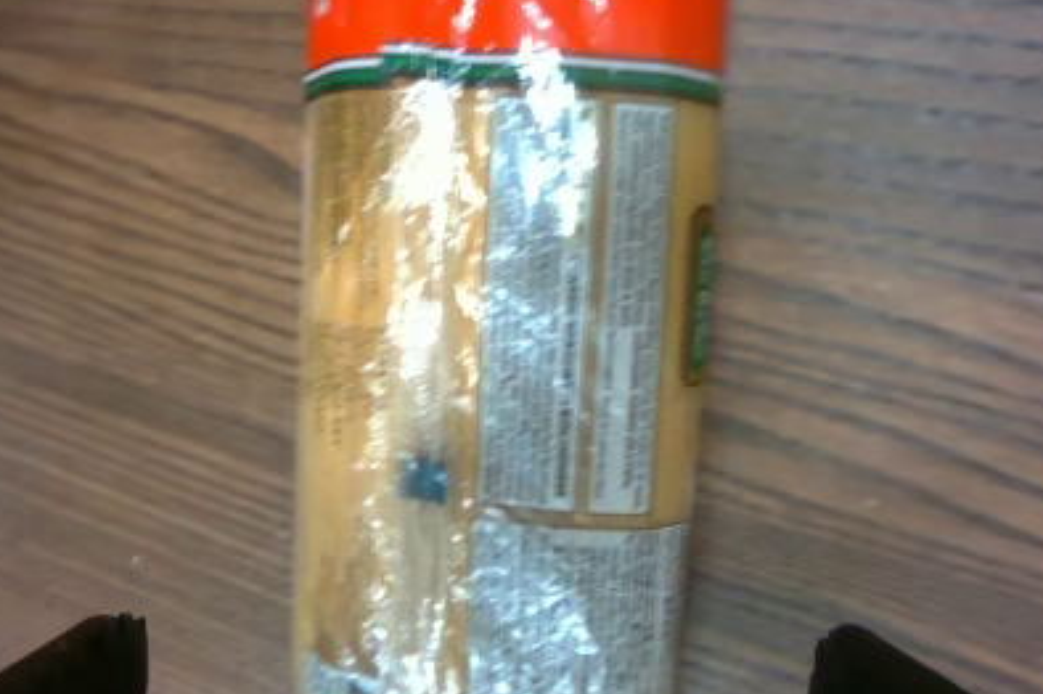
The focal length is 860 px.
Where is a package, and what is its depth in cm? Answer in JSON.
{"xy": [517, 27], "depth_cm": 15.0}
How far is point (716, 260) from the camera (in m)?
0.179
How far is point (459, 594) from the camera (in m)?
0.162
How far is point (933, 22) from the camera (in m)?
0.164
